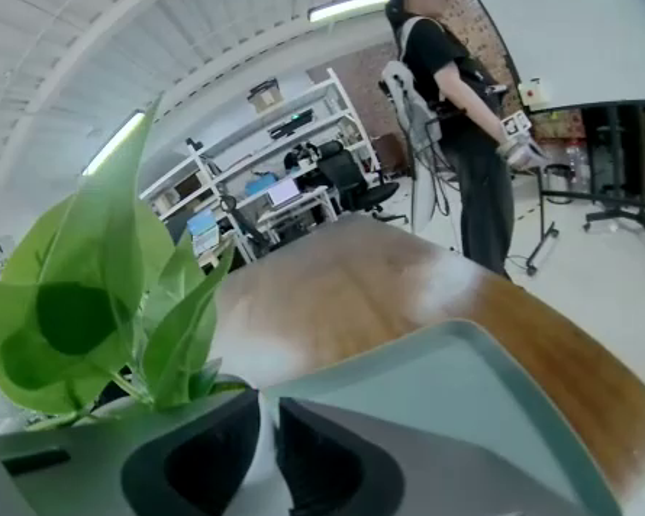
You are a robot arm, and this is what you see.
The depth of the point at (x=345, y=254) is 0.50 metres.
The photo places the point at (x=197, y=239) at a depth of 2.04 metres.
Going straight from the point at (x=374, y=168) to the point at (x=197, y=239) covers 2.24 metres.
